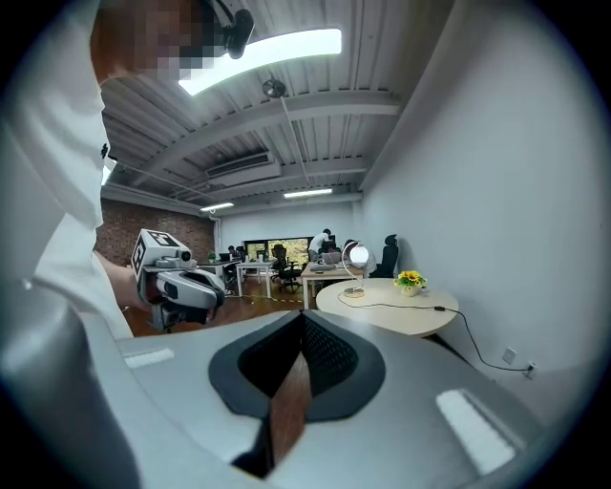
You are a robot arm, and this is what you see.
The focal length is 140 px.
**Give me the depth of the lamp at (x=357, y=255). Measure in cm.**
Approx. 90.5 cm.

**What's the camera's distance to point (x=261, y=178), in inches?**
Approx. 89.9 in.

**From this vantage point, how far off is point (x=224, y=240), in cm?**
Approx. 376.5 cm.

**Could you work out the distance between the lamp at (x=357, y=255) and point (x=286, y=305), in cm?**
Approx. 168.8 cm.

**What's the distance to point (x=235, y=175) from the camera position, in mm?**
Approx. 2015 mm.

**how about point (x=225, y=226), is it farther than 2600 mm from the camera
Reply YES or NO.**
YES.

